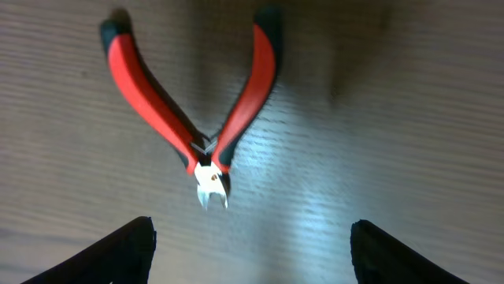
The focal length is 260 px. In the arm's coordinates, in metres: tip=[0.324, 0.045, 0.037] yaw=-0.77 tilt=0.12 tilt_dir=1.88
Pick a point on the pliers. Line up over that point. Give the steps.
Pliers: pixel (207, 162)
Spot straight below the gripper: (263, 165)
Error right in the image ≈ -0.030 m
Error up in the image ≈ 0.005 m
Image right, in the arm's axes = (cos(yaw), sin(yaw)) = (cos(-0.77), sin(-0.77)) = (0.718, -0.696)
Image up, in the arm's axes = (-sin(yaw), cos(yaw)) = (0.696, 0.718)
Move = error right × image right + error up × image up = -0.030 × (0.718, -0.696) + 0.005 × (0.696, 0.718) = (-0.018, 0.024) m
New position = tip + move = (0.324, 0.045) + (-0.018, 0.024) = (0.306, 0.069) m
Length of the move = √((-0.018)² + 0.024²) = 0.030 m
Lined up before moving (within 0.02 m)? 0.030 ≥ 0.02, so no
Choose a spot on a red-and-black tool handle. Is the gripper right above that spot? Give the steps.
Red-and-black tool handle: pixel (140, 95)
Spot straight below the gripper: (263, 165)
Error right in the image ≈ -0.059 m
Error up in the image ≈ 0.041 m
Image right, in the arm's axes = (cos(yaw), sin(yaw)) = (cos(-0.77), sin(-0.77)) = (0.718, -0.696)
Image up, in the arm's axes = (-sin(yaw), cos(yaw)) = (0.696, 0.718)
Move = error right × image right + error up × image up = -0.059 × (0.718, -0.696) + 0.041 × (0.696, 0.718) = (-0.014, 0.071) m
New position = tip + move = (0.324, 0.045) + (-0.014, 0.071) = (0.310, 0.116) m
Length of the move = √((-0.014)² + 0.071²) = 0.072 m
Lined up (within 0.02 m)? 0.072 ≥ 0.02, so no
